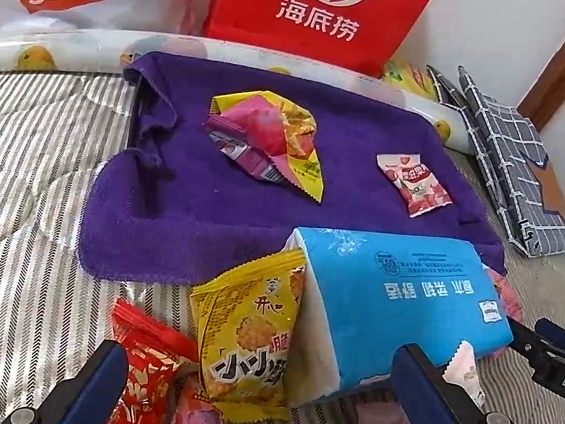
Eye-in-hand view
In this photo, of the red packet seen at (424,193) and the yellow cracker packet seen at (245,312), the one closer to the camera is the yellow cracker packet.
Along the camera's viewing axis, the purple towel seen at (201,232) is 18 cm out.
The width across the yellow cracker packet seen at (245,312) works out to 4 cm.
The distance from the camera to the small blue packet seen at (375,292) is 17 cm.
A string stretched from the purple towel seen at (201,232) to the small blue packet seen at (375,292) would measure 10 cm.
